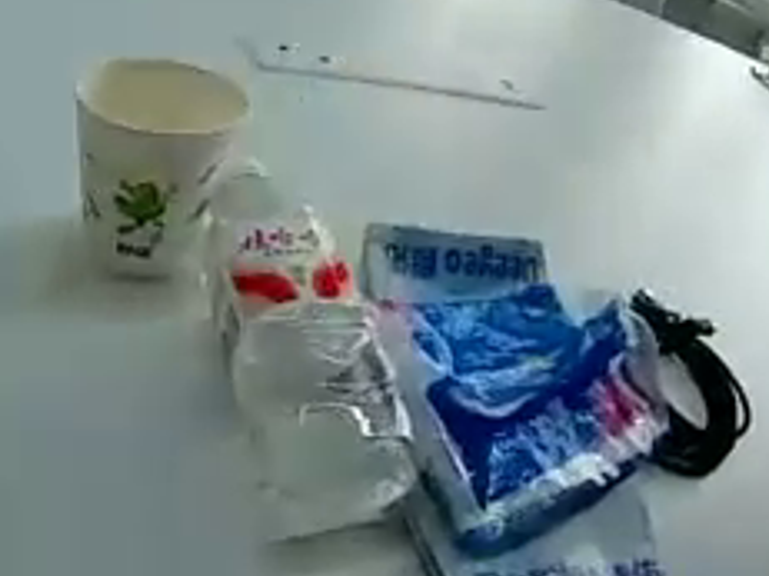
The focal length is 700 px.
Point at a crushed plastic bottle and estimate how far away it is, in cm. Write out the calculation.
Location: (314, 391)
Opposite edges: (232, 363), (374, 325)
Apparent size = √((374 − 232)² + (363 − 325)²) = 147 px
Real size ≈ 5.4 cm
Depth = focal length × real size ÷ apparent size = 700 × 5.4 ÷ 147 = 25.7 cm
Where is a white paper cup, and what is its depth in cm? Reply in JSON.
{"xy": [161, 108], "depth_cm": 28.8}
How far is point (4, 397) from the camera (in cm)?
23.1
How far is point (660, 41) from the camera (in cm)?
115.5
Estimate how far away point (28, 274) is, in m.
0.28
